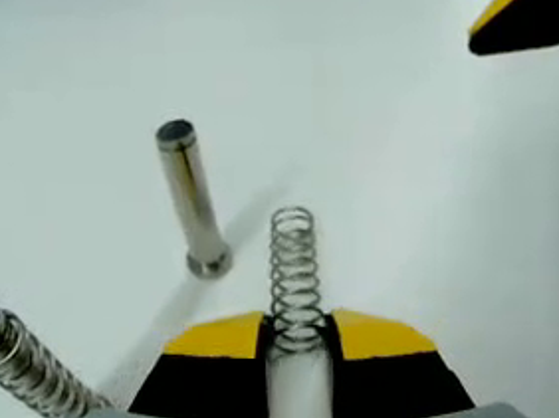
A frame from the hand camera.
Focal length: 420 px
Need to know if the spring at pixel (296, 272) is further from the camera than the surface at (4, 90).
Nope.
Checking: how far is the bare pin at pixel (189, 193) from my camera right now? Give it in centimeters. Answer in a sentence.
The z-distance from the camera to the bare pin at pixel (189, 193) is 12.3 centimetres.
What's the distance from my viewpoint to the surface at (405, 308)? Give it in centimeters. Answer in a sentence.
The camera sees the surface at (405, 308) at a depth of 13.3 centimetres.
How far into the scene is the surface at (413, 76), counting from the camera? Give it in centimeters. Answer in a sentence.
The camera depth at the surface at (413, 76) is 24.5 centimetres.
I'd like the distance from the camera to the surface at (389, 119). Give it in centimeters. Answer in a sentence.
The depth of the surface at (389, 119) is 21.2 centimetres.
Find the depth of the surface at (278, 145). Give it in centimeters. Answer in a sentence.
Measured from the camera, the surface at (278, 145) is 20.3 centimetres away.
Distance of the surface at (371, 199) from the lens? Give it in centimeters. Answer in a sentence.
The distance from the camera to the surface at (371, 199) comes out to 17.1 centimetres.
